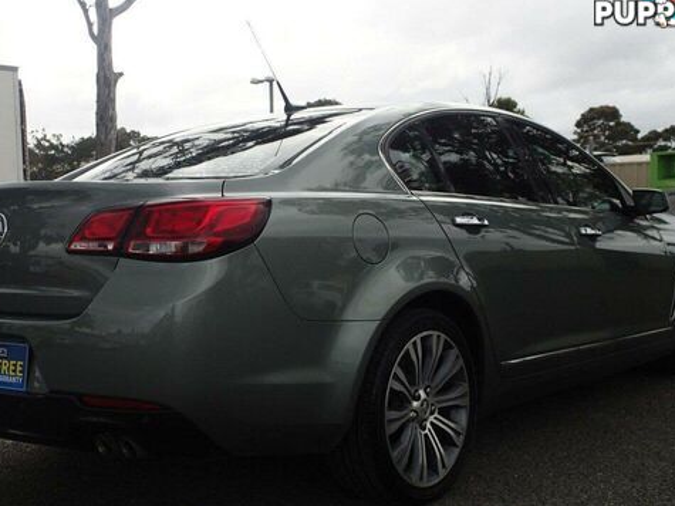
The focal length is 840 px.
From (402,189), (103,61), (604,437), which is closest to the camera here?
(402,189)

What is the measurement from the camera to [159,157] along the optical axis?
3.33 meters

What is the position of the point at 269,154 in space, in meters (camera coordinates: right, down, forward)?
(-0.24, -0.35, 2.97)

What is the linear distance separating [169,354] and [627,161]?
18428 mm

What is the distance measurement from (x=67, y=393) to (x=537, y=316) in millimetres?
1975

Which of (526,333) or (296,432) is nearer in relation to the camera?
(296,432)

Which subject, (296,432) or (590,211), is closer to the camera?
(296,432)

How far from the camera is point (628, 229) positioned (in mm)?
4395

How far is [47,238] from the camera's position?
2.64 m

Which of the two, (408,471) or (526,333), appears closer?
(408,471)

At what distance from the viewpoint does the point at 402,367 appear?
2948 mm

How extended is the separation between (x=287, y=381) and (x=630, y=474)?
1.57 m

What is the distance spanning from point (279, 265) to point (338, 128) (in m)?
0.76

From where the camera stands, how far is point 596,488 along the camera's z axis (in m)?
3.17

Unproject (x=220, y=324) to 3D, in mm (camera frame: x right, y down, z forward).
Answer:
(-339, 209, 2449)

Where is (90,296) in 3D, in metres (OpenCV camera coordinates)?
(-0.74, 0.13, 2.51)

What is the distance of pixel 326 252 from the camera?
106 inches

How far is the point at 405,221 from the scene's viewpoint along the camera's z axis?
118 inches

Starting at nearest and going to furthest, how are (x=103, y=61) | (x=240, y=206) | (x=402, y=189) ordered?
(x=240, y=206), (x=402, y=189), (x=103, y=61)

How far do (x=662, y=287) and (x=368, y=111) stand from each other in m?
2.17

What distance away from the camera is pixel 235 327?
248 centimetres

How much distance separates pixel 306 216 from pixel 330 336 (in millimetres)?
387

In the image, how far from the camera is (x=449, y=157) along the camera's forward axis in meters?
3.46
